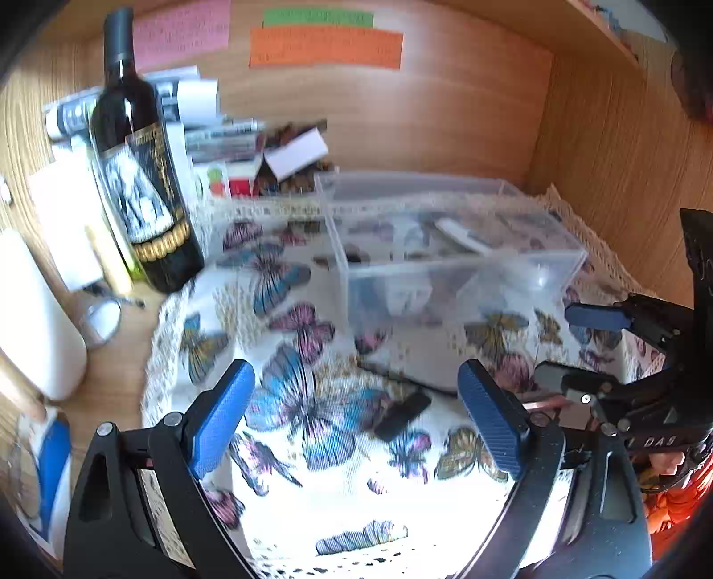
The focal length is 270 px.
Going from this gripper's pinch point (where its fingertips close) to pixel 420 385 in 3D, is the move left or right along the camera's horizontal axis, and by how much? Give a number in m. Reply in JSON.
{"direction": "right", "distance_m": 0.045}

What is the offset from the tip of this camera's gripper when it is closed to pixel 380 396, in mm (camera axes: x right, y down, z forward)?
(17, 39, 42)

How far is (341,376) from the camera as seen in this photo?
0.597 feet

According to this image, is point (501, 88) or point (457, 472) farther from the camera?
point (501, 88)

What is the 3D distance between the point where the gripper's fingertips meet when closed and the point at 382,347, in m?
0.075

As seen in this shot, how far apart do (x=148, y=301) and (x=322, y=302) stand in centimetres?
19.0

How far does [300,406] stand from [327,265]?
14.4cm

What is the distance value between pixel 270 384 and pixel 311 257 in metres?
0.140

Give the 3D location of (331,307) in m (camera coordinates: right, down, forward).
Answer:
(-0.021, 0.017, 0.225)

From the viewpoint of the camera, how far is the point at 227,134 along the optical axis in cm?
22.2

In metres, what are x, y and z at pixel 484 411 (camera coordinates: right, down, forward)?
(0.045, 0.043, 0.080)

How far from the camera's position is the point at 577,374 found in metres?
0.107

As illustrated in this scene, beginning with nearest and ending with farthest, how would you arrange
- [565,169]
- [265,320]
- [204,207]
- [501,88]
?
1. [265,320]
2. [204,207]
3. [501,88]
4. [565,169]

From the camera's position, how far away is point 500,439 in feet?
0.219

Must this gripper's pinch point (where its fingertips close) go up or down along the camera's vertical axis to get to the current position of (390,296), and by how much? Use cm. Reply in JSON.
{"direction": "up", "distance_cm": 2.8}

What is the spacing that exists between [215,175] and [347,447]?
0.274 metres

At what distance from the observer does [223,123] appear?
24.7cm

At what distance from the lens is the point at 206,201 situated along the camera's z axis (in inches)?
9.81

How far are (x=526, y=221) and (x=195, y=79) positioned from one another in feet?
1.616

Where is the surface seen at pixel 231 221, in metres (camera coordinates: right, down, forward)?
(-0.141, -0.074, 0.278)

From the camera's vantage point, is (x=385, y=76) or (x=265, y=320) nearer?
(x=265, y=320)

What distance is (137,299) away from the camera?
0.224 m

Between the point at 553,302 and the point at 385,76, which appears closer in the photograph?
the point at 553,302

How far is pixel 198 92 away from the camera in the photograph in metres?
0.171

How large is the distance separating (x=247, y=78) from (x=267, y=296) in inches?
11.48

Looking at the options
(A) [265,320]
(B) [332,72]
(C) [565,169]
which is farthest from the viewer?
(C) [565,169]

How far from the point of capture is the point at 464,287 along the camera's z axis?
0.640 ft
